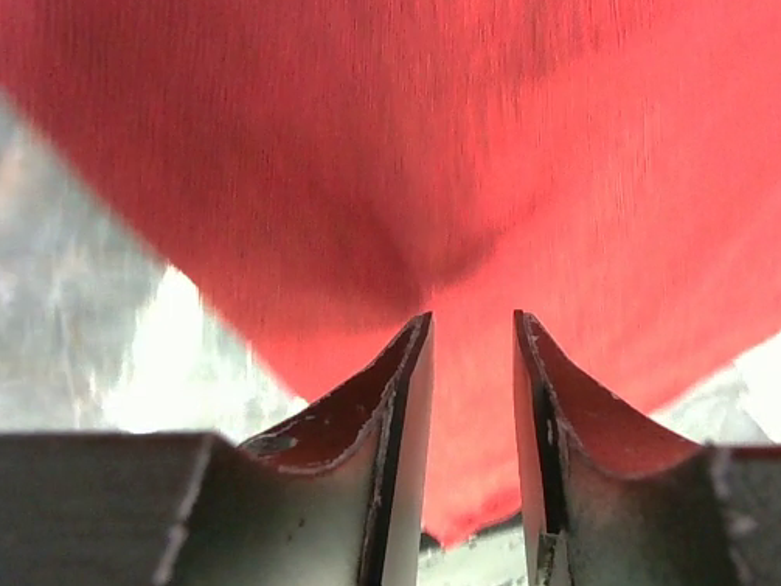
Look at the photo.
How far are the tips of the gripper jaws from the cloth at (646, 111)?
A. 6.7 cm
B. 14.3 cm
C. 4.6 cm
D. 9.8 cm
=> A
